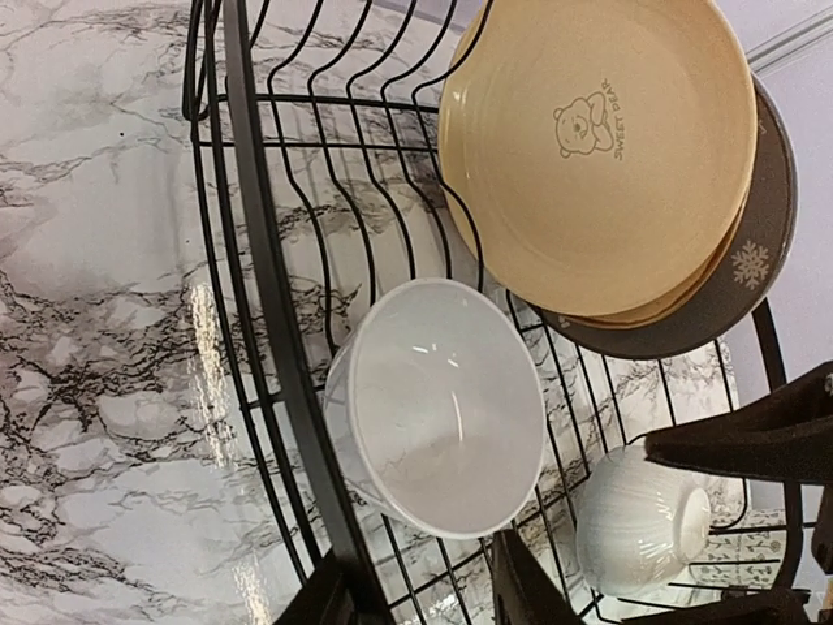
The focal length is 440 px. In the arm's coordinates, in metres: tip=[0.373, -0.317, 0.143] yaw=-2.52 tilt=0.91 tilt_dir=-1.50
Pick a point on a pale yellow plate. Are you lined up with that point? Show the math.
Pale yellow plate: at (600, 123)
Spot straight below the gripper: (281, 501)
Offset right in the picture ≈ 0.104 m
Offset up in the picture ≈ 0.178 m
Picture right, in the arm's axes = (cos(yaw), sin(yaw)) = (cos(-2.52), sin(-2.52)) = (-0.813, -0.582)
Picture up, in the arm's axes = (-sin(yaw), cos(yaw)) = (0.582, -0.813)
Move = offset right × picture right + offset up × picture up = 0.104 × (-0.813, -0.582) + 0.178 × (0.582, -0.813) = (0.019, -0.205) m
Target = tip + move = (0.373, -0.317) + (0.019, -0.205) = (0.392, -0.522) m
Length of the move = √(0.019² + (-0.205)²) = 0.206 m
Lined up (within 0.02 m)? 0.206 ≥ 0.02, so no
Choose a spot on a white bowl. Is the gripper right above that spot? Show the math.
White bowl: at (646, 511)
Spot straight below the gripper: (281, 501)
Offset right in the picture ≈ 0.208 m
Offset up in the picture ≈ -0.021 m
Picture right, in the arm's axes = (cos(yaw), sin(yaw)) = (cos(-2.52), sin(-2.52)) = (-0.813, -0.582)
Picture up, in the arm's axes = (-sin(yaw), cos(yaw)) = (0.582, -0.813)
Move = offset right × picture right + offset up × picture up = 0.208 × (-0.813, -0.582) + (-0.021) × (0.582, -0.813) = (-0.181, -0.104) m
Target = tip + move = (0.373, -0.317) + (-0.181, -0.104) = (0.192, -0.421) m
Length of the move = √((-0.181)² + (-0.104)²) = 0.209 m
Lined up (within 0.02 m)? 0.209 ≥ 0.02, so no
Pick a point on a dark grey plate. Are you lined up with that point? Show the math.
Dark grey plate: at (738, 285)
Spot straight below the gripper: (281, 501)
Offset right in the picture ≈ 0.184 m
Offset up in the picture ≈ 0.098 m
Picture right, in the arm's axes = (cos(yaw), sin(yaw)) = (cos(-2.52), sin(-2.52)) = (-0.813, -0.582)
Picture up, in the arm's axes = (-sin(yaw), cos(yaw)) = (0.582, -0.813)
Move = offset right × picture right + offset up × picture up = 0.184 × (-0.813, -0.582) + 0.098 × (0.582, -0.813) = (-0.093, -0.187) m
Target = tip + move = (0.373, -0.317) + (-0.093, -0.187) = (0.280, -0.504) m
Length of the move = √((-0.093)² + (-0.187)²) = 0.209 m
Lined up (within 0.02 m)? 0.209 ≥ 0.02, so no
